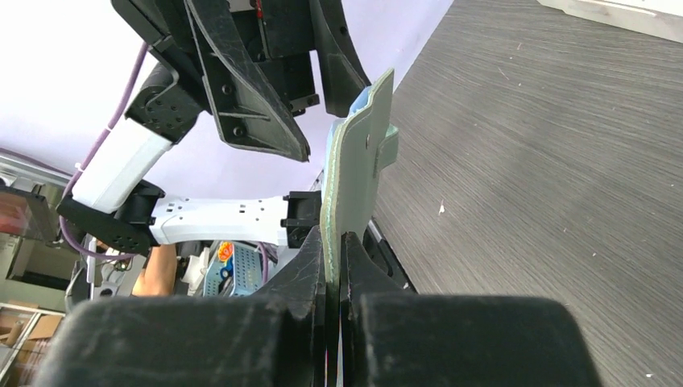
Input: What's the additional depth of pixel 75,126 compared with pixel 281,24?
[a] 9.4 inches
[b] 5.7 inches
[c] 25.8 inches
[d] 15.6 inches
Output: d
Input: Camera distance of pixel 390,341?
[a] 1.2 inches
[b] 1.9 inches
Output: a
Input: Which one is more in the foreground, pixel 606,330 or pixel 466,334?
[a] pixel 466,334
[b] pixel 606,330
Output: a
Input: distance camera pixel 514,197
[a] 33.3 inches
[b] 15.4 inches
Output: b
Input: Could you tell me how far apart pixel 606,330 and pixel 390,341 really are?
[a] 6.6 inches
[b] 3.4 inches
[c] 13.1 inches
Output: c
Input: Has pixel 296,47 got more than 6.5 inches of space between it and the camera?
[a] No
[b] Yes
Output: b
Input: In three-dimensional space, how far apart are pixel 296,47 and pixel 466,334?
[a] 5.0 inches
[b] 22.1 inches
[c] 2.4 inches
[d] 10.5 inches
Output: d
Input: What's the spatial distance between pixel 281,24 and pixel 75,126?
[a] 6.8 inches
[b] 23.9 inches
[c] 15.7 inches
[d] 10.3 inches
Output: b
